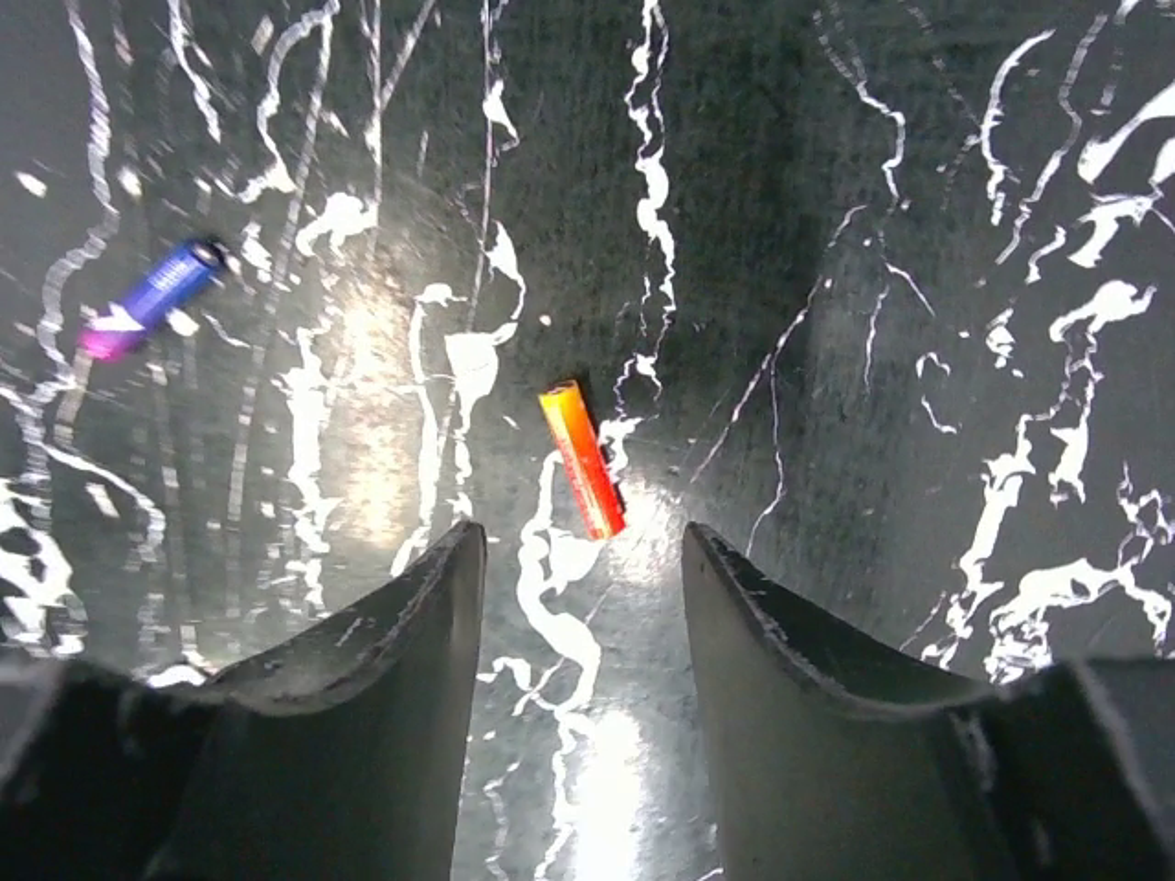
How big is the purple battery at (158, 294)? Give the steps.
Physical size ≈ 4.7 cm
Endpoints: (88, 355), (219, 243)
Apparent size = sqrt((219 - 88)^2 + (355 - 243)^2) = 172 px
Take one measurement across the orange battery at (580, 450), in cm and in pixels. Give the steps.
Physical size ≈ 4.3 cm
Endpoints: (557, 388), (611, 535)
Apparent size = sqrt((611 - 557)^2 + (535 - 388)^2) = 157 px
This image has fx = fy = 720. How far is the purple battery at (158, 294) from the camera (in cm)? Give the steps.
Distance = focal length * physical size / apparent size = 720 * 4.7 / 172 = 19.7 cm
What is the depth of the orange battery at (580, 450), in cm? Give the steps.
Distance = focal length * physical size / apparent size = 720 * 4.3 / 157 = 19.7 cm
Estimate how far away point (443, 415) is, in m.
0.196
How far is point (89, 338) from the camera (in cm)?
18.6
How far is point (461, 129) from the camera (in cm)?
17.1
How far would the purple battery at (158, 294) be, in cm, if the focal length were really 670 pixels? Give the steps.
Distance = focal length * physical size / apparent size = 670 * 4.7 / 172 = 18.3 cm
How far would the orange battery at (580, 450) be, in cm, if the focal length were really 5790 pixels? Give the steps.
Distance = focal length * physical size / apparent size = 5790 * 4.3 / 157 = 158.6 cm
